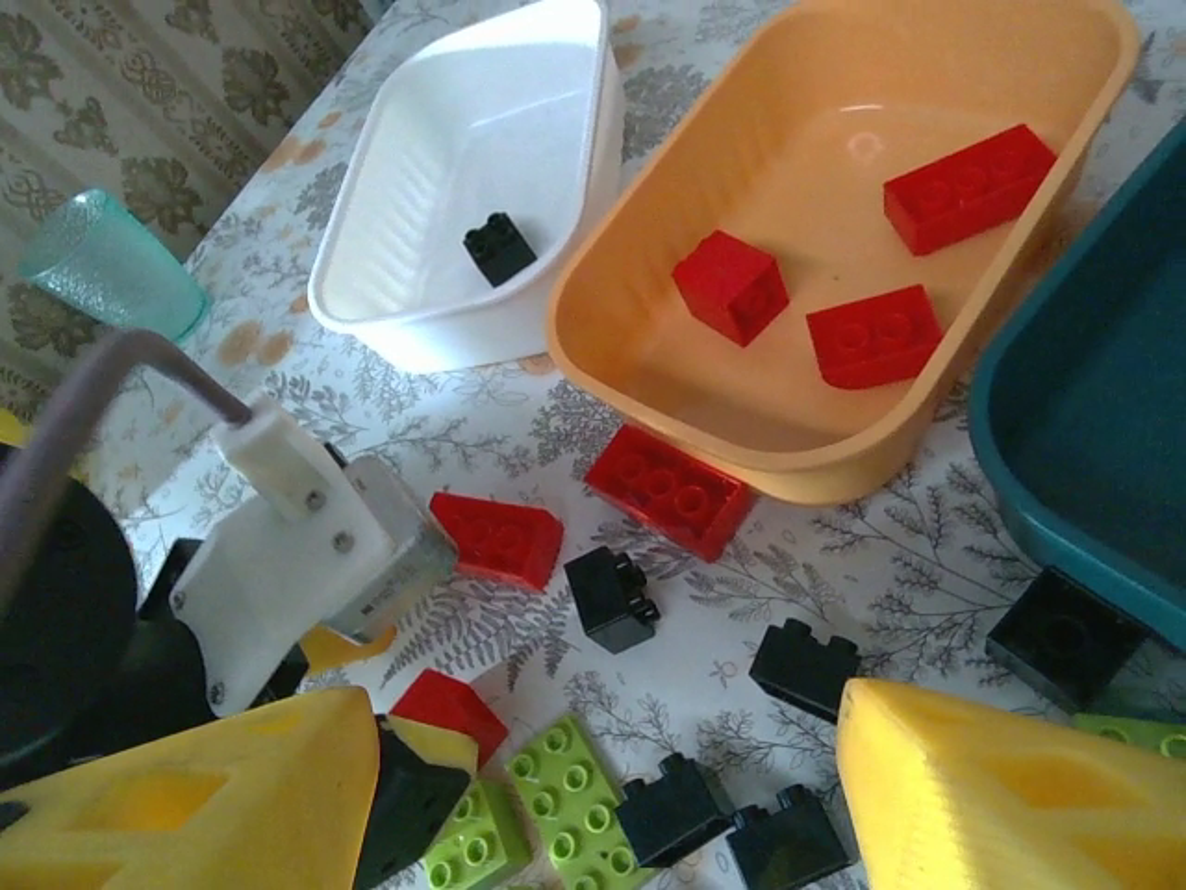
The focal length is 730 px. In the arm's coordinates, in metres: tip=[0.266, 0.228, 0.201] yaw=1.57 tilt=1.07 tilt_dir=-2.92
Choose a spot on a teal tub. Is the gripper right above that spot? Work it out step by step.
Teal tub: pixel (1094, 371)
Where the gripper would land: (803, 827)
Gap right in the image: about 0.131 m
Gap up in the image: about 0.147 m
Image right, in the arm's axes = (cos(yaw), sin(yaw)) = (cos(1.57), sin(1.57)) = (0.001, 1.000)
Image up, in the arm's axes = (-sin(yaw), cos(yaw)) = (-1.000, 0.001)
Move = gap right * image right + gap up * image up = 0.131 * (0.001, 1.000) + 0.147 * (-1.000, 0.001) = (-0.147, 0.131) m
Goal = tip + move = (0.266, 0.228) + (-0.147, 0.131) = (0.119, 0.359) m
Length of the move = sqrt((-0.147)^2 + 0.131^2) = 0.197 m
Lined up (within 0.02 m)? 0.197 >= 0.02, so no
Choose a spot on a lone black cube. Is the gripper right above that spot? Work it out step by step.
Lone black cube: pixel (497, 247)
Where the gripper would land: (803, 827)
Gap right in the image: about -0.120 m
Gap up in the image: about 0.301 m
Image right, in the arm's axes = (cos(yaw), sin(yaw)) = (cos(1.57), sin(1.57)) = (0.001, 1.000)
Image up, in the arm's axes = (-sin(yaw), cos(yaw)) = (-1.000, 0.001)
Move = gap right * image right + gap up * image up = -0.120 * (0.001, 1.000) + 0.301 * (-1.000, 0.001) = (-0.301, -0.120) m
Goal = tip + move = (0.266, 0.228) + (-0.301, -0.120) = (-0.035, 0.108) m
Length of the move = sqrt((-0.301)^2 + (-0.120)^2) = 0.324 m
Lined up (within 0.02 m)? 0.324 >= 0.02, so no
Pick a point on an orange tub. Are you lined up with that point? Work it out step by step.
Orange tub: pixel (834, 151)
Where the gripper would land: (803, 827)
Gap right in the image: about 0.068 m
Gap up in the image: about 0.311 m
Image right, in the arm's axes = (cos(yaw), sin(yaw)) = (cos(1.57), sin(1.57)) = (0.001, 1.000)
Image up, in the arm's axes = (-sin(yaw), cos(yaw)) = (-1.000, 0.001)
Move = gap right * image right + gap up * image up = 0.068 * (0.001, 1.000) + 0.311 * (-1.000, 0.001) = (-0.311, 0.068) m
Goal = tip + move = (0.266, 0.228) + (-0.311, 0.068) = (-0.045, 0.296) m
Length of the move = sqrt((-0.311)^2 + 0.068^2) = 0.318 m
Lined up (within 0.02 m)? 0.318 >= 0.02, so no
